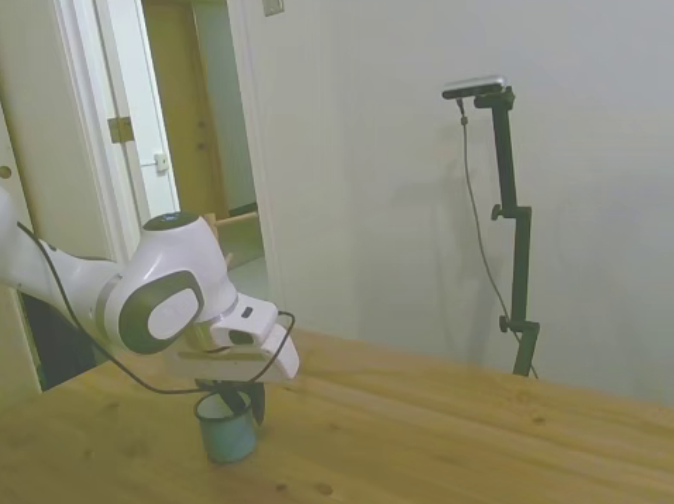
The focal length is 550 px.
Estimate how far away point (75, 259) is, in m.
0.675
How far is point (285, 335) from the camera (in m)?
0.730
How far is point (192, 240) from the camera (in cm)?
65.4
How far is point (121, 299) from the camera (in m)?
0.606
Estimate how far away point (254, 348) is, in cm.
71.0
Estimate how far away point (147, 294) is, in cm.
60.7
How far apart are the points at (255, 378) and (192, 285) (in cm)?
18.7
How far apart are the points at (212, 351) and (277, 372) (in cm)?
9.1
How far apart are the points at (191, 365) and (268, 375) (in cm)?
12.0
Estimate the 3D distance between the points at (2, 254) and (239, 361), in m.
0.344
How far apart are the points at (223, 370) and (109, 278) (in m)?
0.217
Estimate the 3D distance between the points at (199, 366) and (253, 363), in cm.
8.9
